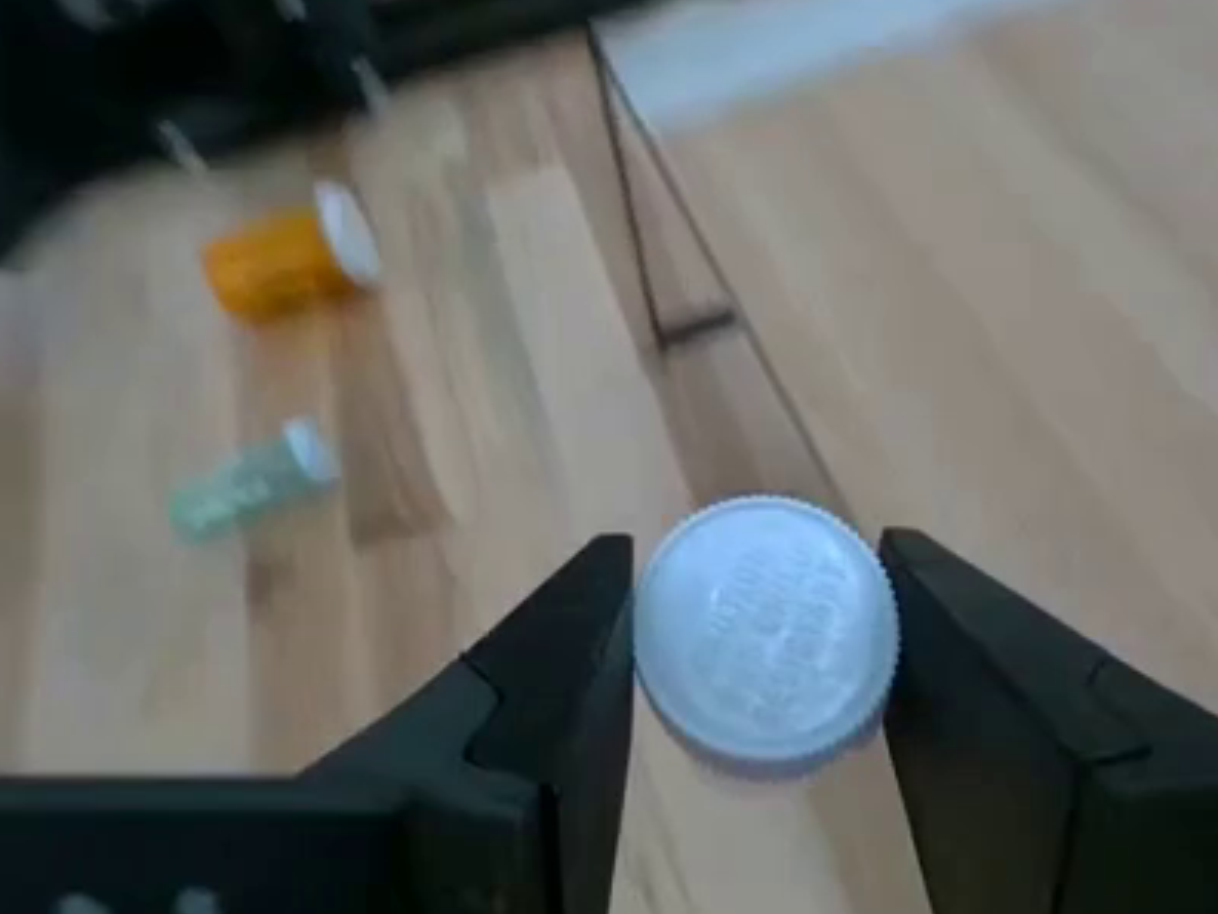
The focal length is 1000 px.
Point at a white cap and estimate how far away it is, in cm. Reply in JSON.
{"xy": [764, 592], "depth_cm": 9.7}
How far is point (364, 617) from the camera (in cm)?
36.9
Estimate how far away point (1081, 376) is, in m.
0.209
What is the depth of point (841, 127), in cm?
26.4
